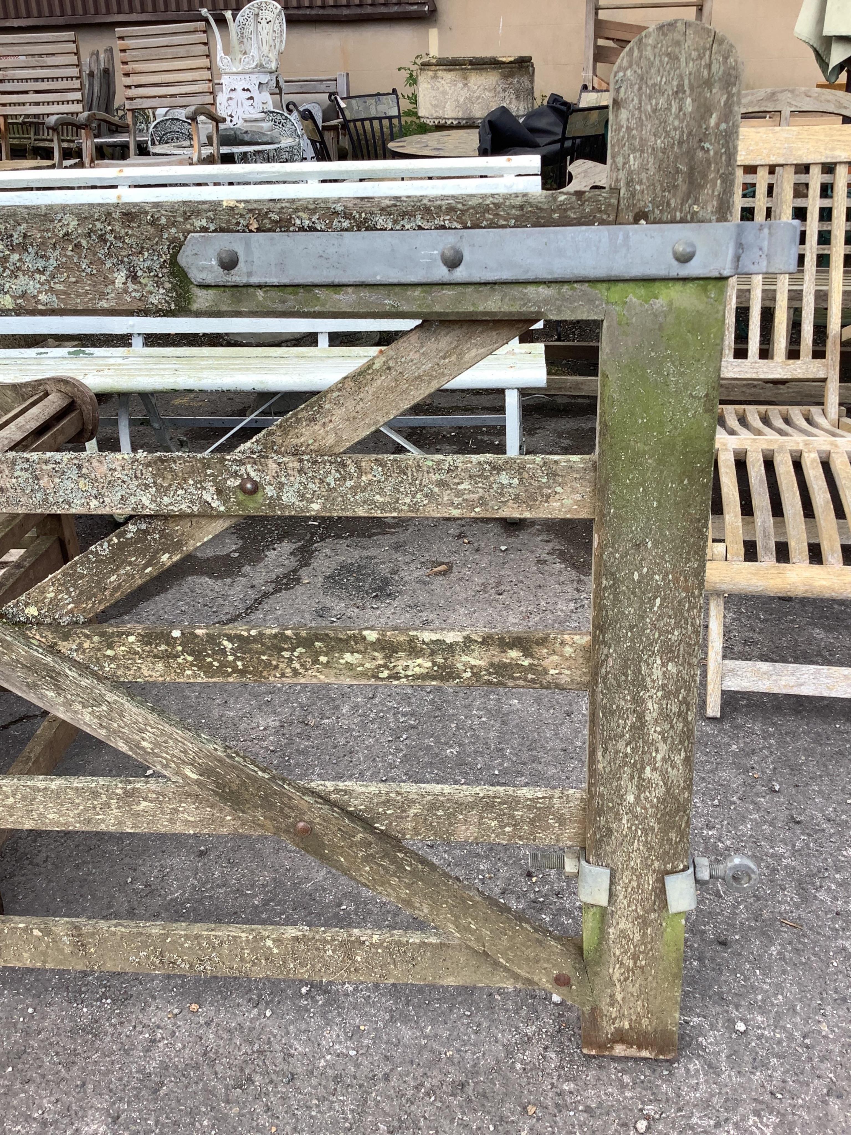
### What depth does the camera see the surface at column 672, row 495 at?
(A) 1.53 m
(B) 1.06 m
A

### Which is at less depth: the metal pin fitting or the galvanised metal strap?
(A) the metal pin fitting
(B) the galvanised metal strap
B

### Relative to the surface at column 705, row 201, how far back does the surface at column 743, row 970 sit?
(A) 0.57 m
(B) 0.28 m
A

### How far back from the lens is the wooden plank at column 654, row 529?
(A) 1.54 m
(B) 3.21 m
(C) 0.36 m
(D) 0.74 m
A

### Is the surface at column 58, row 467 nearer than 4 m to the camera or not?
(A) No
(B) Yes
B

